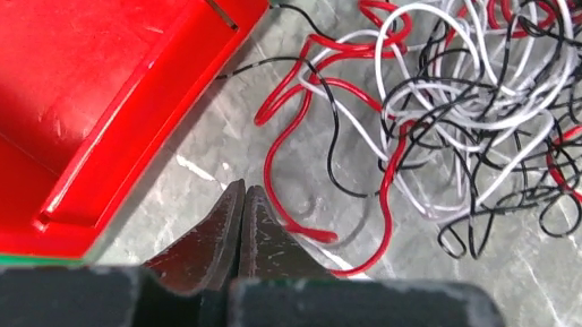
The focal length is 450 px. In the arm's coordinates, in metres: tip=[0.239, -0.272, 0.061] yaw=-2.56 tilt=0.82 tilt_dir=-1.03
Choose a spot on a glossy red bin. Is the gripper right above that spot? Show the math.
Glossy red bin: at (77, 5)
Going straight down, the gripper lands at: (248, 174)
Gap right in the picture ≈ -0.072 m
Gap up in the picture ≈ 0.071 m
Picture right, in the arm's axes = (cos(yaw), sin(yaw)) = (cos(-2.56), sin(-2.56)) = (-0.836, -0.549)
Picture up, in the arm's axes = (-sin(yaw), cos(yaw)) = (0.549, -0.836)
Move = gap right * picture right + gap up * picture up = -0.072 * (-0.836, -0.549) + 0.071 * (0.549, -0.836) = (0.099, -0.020) m
New position = tip + move = (0.239, -0.272) + (0.099, -0.020) = (0.338, -0.292) m
Length of the move = sqrt(0.099^2 + (-0.020)^2) = 0.101 m
Lined up (within 0.02 m)? 0.101 >= 0.02, so no
